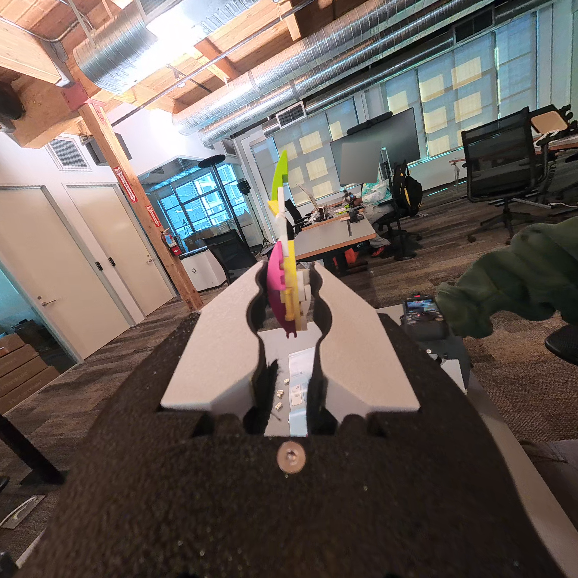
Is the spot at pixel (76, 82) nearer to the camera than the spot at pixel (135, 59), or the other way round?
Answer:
The spot at pixel (135, 59)
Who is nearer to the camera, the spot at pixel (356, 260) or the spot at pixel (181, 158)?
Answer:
The spot at pixel (356, 260)
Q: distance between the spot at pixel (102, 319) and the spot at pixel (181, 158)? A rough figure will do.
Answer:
10 ft
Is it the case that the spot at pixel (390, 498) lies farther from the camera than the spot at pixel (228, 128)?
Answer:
No
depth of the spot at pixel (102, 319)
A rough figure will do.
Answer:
12 ft
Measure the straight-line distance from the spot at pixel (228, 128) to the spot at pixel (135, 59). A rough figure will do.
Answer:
10 ft
